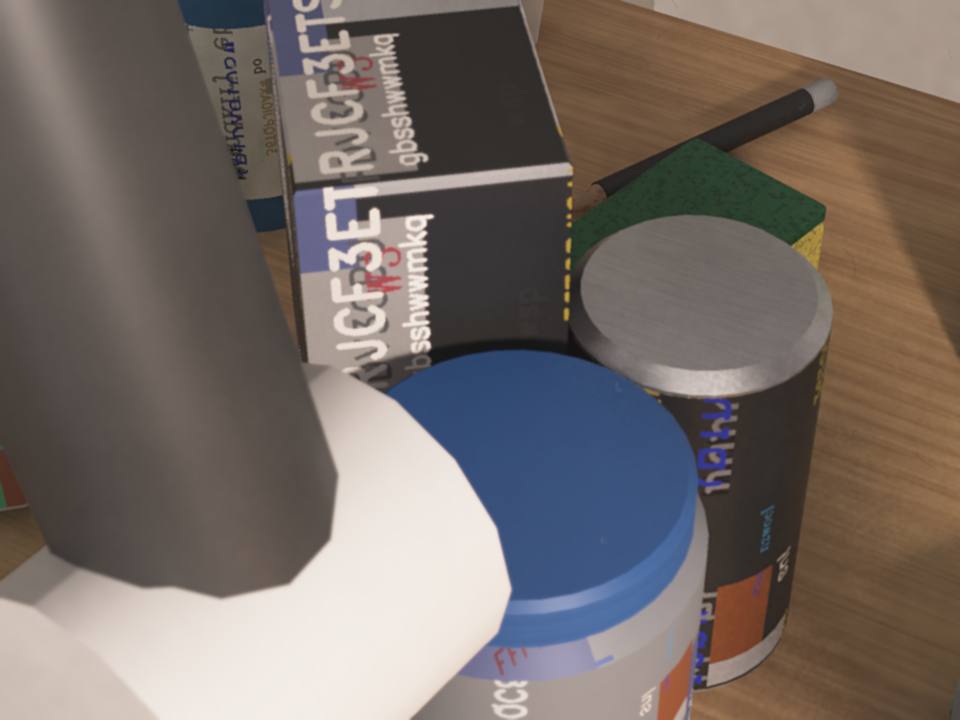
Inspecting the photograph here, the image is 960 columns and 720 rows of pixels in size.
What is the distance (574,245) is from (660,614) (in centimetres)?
23.4

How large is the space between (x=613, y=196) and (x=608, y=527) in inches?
10.06

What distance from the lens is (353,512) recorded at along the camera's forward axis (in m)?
0.342

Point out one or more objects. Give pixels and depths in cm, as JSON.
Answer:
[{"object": "jar", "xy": [572, 537], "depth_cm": 42.5}]

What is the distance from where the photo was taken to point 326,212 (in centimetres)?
44.1

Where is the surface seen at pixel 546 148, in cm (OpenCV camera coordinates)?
(1.5, -4.7, 44.7)

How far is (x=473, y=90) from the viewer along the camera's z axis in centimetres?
46.4

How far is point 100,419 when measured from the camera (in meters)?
0.306

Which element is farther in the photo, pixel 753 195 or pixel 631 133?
pixel 631 133

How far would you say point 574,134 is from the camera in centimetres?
73.7

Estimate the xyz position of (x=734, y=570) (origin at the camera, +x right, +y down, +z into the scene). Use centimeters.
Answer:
(6.6, 5.4, 51.4)

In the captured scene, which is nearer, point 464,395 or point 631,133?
point 464,395

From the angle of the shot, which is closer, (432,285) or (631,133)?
(432,285)

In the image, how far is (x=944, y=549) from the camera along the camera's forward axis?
58.8 centimetres

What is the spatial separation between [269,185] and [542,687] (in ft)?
0.996

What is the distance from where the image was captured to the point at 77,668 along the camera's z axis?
12.75 inches

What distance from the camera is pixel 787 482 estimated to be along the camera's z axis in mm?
502

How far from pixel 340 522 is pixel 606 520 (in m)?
0.102
